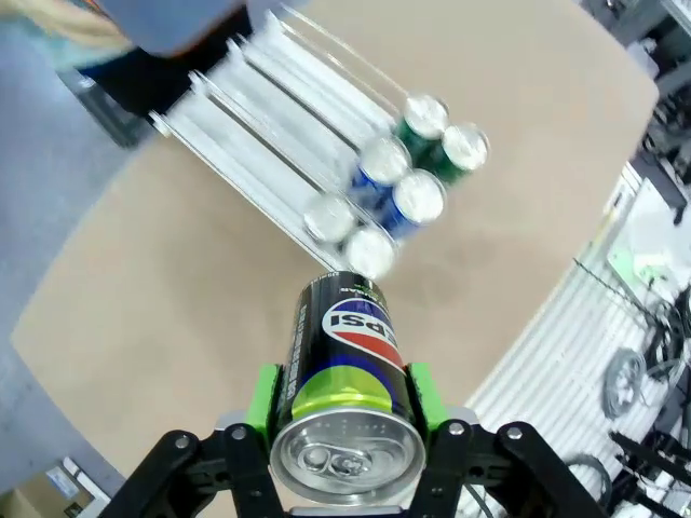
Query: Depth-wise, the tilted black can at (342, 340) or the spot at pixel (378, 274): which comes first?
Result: It's the tilted black can at (342, 340).
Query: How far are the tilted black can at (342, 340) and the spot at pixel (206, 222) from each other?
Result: They're about 417 mm apart.
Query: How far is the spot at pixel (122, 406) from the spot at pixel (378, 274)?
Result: It's about 418 mm.
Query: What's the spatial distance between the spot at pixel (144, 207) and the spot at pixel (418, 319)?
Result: The distance is about 412 mm.
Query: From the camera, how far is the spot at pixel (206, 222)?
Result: Depth: 499 mm.
